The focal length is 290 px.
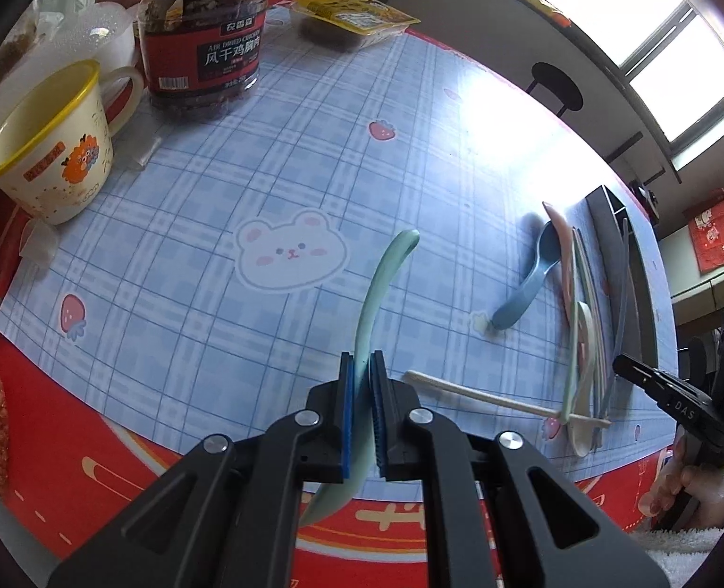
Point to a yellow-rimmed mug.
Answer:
[47,144]

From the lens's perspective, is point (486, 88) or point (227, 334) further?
point (486, 88)

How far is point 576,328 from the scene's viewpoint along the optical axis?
21.4 centimetres

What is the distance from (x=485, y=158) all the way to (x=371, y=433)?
282 mm

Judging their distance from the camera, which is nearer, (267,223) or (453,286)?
(267,223)

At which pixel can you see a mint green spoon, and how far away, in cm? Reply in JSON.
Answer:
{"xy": [378, 284], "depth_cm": 13.7}

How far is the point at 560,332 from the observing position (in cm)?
22.1

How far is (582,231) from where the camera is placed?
29.3cm

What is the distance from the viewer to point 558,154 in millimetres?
349

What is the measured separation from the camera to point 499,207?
24.1 cm

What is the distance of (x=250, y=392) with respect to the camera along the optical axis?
5.40 inches

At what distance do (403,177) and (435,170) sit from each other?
3.7 centimetres

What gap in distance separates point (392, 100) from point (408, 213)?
0.15m

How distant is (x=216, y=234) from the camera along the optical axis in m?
0.16

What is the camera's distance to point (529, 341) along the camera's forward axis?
0.20 metres

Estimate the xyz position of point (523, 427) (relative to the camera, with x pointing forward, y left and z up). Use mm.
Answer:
(180, -123, -102)

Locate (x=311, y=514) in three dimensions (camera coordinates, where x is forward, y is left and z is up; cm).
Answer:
(9.4, 2.1, -9.2)

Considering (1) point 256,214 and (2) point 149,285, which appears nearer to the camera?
(2) point 149,285

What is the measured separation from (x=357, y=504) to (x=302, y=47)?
42.7 cm
